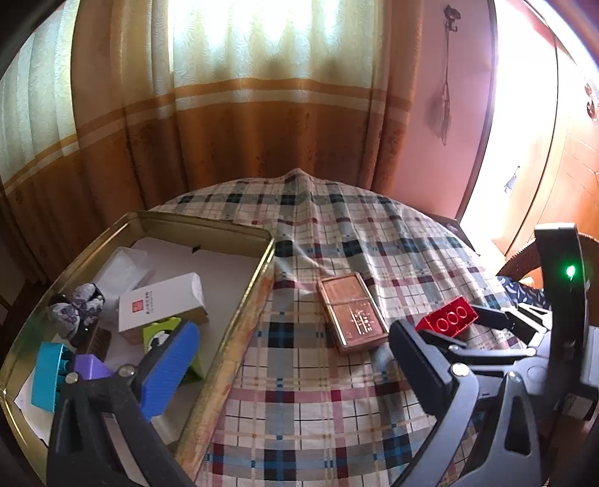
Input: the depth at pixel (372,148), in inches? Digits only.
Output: 20.8
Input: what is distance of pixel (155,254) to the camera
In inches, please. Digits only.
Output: 9.1
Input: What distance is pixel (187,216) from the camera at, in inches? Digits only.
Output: 8.7
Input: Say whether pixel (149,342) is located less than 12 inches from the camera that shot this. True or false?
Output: true
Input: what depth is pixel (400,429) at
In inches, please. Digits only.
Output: 4.6
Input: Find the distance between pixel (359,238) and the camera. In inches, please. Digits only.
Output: 10.7
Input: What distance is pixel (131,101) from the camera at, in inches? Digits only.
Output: 16.0
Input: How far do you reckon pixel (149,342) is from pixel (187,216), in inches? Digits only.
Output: 5.5
